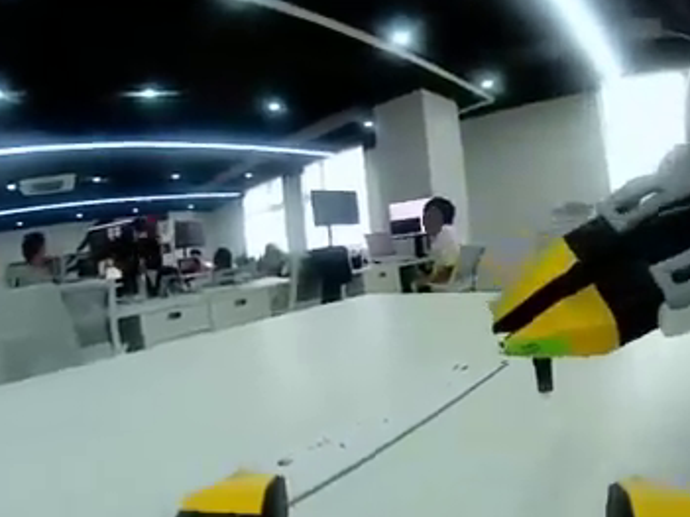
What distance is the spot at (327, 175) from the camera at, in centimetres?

644.4 cm

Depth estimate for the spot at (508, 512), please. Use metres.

0.150 m

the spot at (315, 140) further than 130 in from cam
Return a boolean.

true

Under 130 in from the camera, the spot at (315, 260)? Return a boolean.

true

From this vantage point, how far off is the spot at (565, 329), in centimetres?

13.5 cm

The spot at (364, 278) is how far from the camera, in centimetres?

290.6 cm

